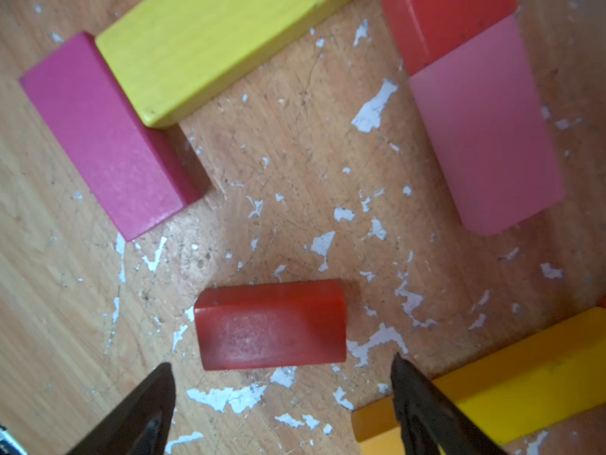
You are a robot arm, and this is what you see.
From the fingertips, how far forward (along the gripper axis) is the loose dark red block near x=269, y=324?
1.4 centimeters
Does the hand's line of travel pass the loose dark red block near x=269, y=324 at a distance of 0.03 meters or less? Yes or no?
Yes
